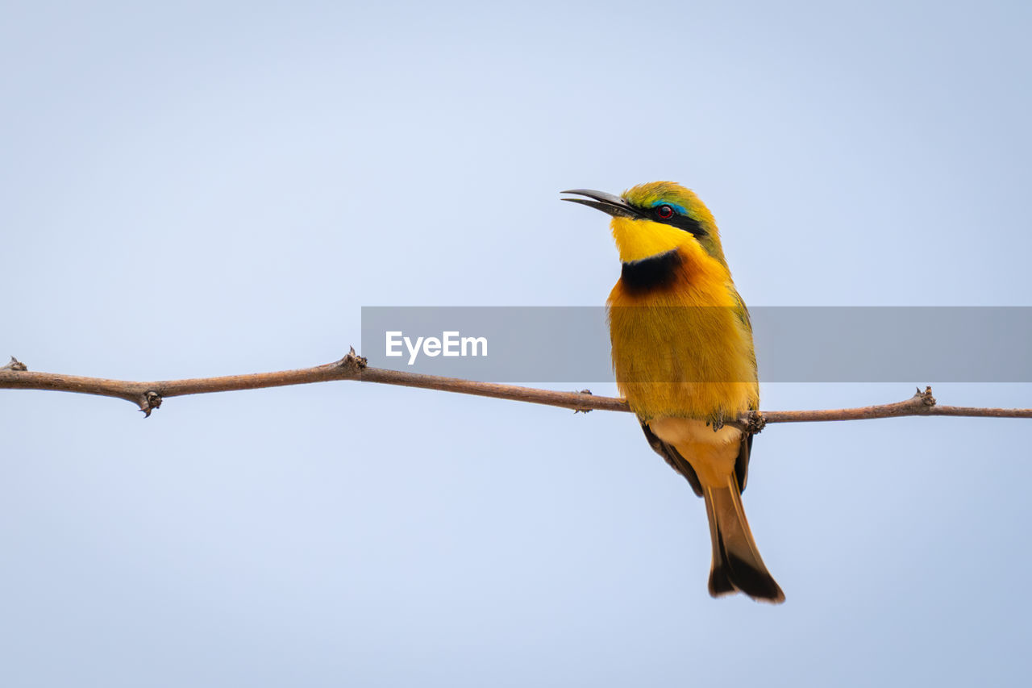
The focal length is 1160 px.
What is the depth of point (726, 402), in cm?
38.3
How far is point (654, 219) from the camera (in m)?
0.382
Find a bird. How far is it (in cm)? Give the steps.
Pixel: (688, 361)
Edges: (642, 185), (747, 594)
Apparent size = sqrt((747 - 642)^2 + (594 - 185)^2) = 422 px
Physical size: about 14.0 cm
Distance from the camera = focal length * physical size / apparent size = 1160 * 14.0 / 422 = 38.5 cm
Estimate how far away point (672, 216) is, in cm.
38.9
